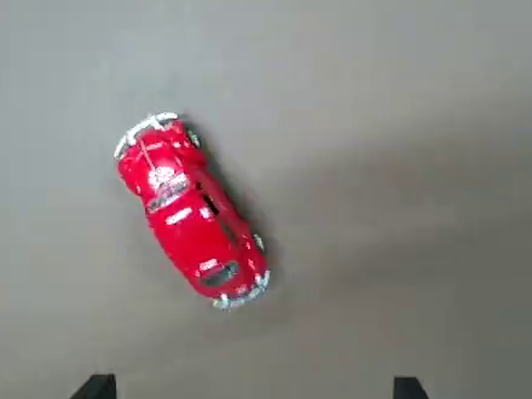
What lateral offset separates the car from the gripper's fingertips? Measure in inches.
=> left by 1.6
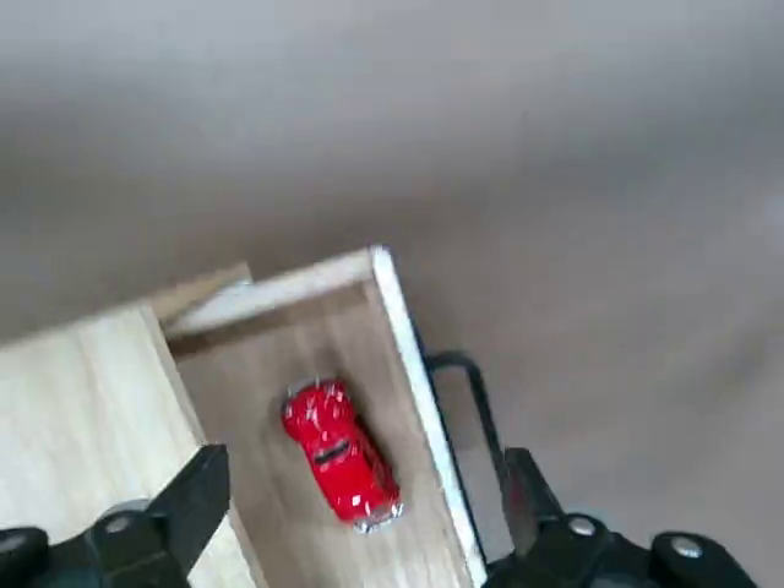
What lateral offset separates the open drawer located at <404, 366> from the gripper's fingertips? Measure in inches.
=> right by 0.5
